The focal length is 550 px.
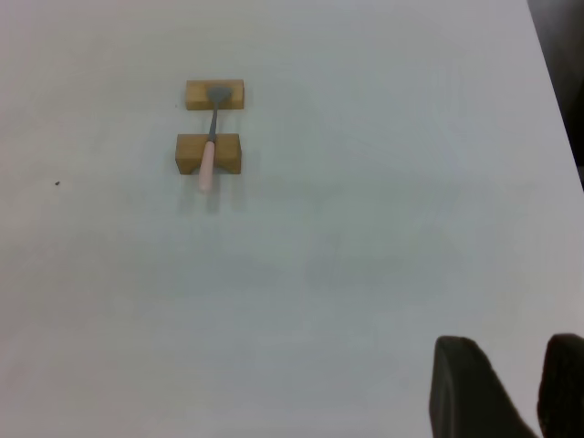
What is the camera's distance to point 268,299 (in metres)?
0.488

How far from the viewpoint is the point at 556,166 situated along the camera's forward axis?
1.832 ft

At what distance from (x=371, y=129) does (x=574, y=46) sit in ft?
1.455

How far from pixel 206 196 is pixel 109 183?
3.83 inches

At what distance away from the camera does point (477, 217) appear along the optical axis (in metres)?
0.529

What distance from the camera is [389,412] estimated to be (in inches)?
17.30

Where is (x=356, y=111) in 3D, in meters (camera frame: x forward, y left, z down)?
(0.596, -0.074, -0.121)

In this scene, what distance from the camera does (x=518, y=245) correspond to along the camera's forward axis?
51.3cm

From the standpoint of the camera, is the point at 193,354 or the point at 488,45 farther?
the point at 488,45

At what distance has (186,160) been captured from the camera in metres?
0.536

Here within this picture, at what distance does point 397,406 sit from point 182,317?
0.193 metres

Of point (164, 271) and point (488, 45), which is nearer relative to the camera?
point (164, 271)

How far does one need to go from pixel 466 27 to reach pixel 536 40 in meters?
0.079

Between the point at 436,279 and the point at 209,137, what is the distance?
0.831 feet

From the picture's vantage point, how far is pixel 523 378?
45.2cm

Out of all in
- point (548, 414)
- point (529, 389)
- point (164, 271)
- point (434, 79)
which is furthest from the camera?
point (434, 79)

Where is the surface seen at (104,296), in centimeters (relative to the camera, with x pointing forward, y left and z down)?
(49.1, 16.1, 6.3)

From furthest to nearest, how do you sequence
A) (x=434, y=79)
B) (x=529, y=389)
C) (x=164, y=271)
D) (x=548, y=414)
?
1. (x=434, y=79)
2. (x=164, y=271)
3. (x=529, y=389)
4. (x=548, y=414)

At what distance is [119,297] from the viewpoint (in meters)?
0.490

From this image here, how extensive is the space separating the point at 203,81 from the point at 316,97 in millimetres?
123

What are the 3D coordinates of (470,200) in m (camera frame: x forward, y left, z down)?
(0.539, -0.177, -0.023)

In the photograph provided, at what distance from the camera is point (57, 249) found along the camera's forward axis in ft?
1.686

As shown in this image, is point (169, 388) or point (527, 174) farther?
point (527, 174)
